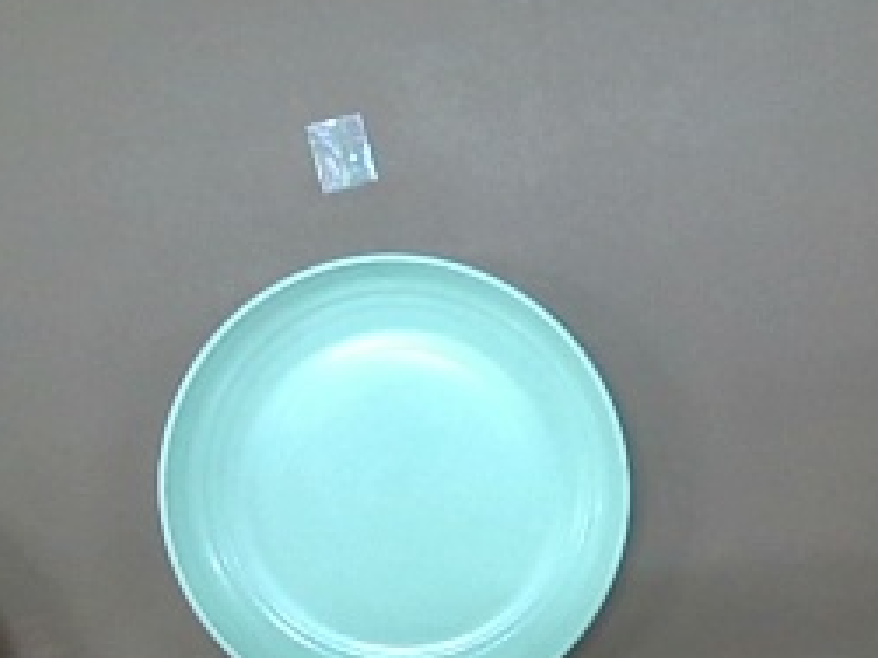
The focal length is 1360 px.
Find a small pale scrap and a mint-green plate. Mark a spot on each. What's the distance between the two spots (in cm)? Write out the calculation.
Small pale scrap: pixel (341, 148), depth ≈ 57.5 cm
Mint-green plate: pixel (397, 481), depth ≈ 58.4 cm
Offset across the image ≈ 14.3 cm
Depth offset = 58.4 - 57.5 = 0.9 cm
Straight-line distance = √(offset across the image² + depth offset²) = √(14.3² + 0.9²) = 14.3 cm
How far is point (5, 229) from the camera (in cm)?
58.1
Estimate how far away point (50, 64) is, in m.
0.572
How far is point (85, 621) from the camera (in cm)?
60.0
